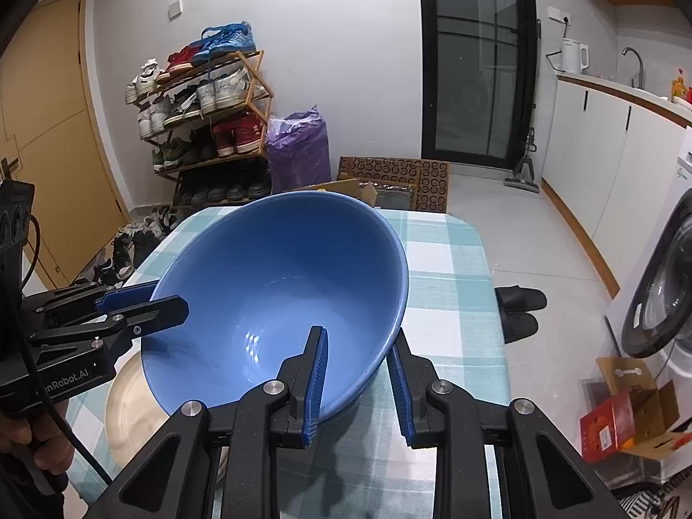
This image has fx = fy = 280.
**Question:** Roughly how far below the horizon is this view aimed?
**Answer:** 39°.

